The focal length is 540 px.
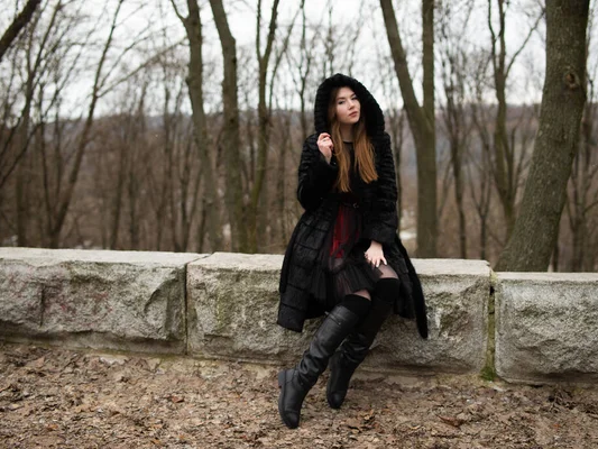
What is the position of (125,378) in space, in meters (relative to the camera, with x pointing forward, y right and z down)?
(3.23, -1.04, 0.92)

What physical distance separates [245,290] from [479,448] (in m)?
1.51

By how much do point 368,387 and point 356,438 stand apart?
1.87ft

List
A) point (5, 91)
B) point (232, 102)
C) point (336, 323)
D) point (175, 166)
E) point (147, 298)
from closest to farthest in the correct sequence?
1. point (336, 323)
2. point (147, 298)
3. point (232, 102)
4. point (5, 91)
5. point (175, 166)

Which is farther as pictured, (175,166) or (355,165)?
(175,166)

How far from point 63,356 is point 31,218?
16096 millimetres

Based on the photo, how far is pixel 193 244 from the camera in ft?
88.1

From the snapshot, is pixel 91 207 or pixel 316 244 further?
pixel 91 207

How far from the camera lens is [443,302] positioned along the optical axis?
2974mm

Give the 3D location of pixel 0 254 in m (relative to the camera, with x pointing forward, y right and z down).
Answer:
(3.69, -2.02, 0.20)

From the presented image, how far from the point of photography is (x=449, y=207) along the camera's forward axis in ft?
82.3

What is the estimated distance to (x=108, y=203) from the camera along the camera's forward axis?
24.2m

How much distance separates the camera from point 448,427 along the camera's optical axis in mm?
2629

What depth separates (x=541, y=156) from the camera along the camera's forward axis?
14.1 ft

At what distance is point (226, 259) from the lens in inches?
134

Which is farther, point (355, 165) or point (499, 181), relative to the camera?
point (499, 181)

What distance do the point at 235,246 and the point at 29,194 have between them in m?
11.1

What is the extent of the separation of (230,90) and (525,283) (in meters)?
6.10

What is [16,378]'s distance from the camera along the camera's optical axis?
3.20 meters

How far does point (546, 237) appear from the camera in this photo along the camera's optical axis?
14.1 ft

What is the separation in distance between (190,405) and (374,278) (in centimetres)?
122

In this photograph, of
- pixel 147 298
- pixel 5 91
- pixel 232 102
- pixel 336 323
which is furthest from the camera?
pixel 5 91

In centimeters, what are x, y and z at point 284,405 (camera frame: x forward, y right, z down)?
(266, -7, 90)
